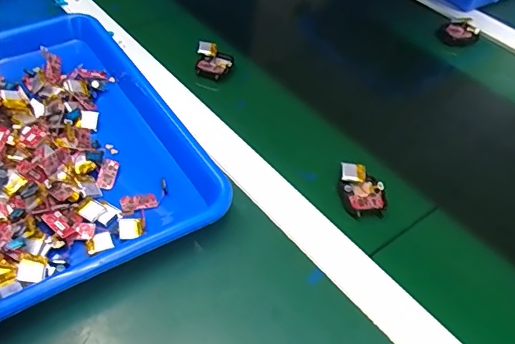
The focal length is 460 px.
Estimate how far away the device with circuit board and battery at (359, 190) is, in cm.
42.8
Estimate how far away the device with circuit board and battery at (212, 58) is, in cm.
54.1
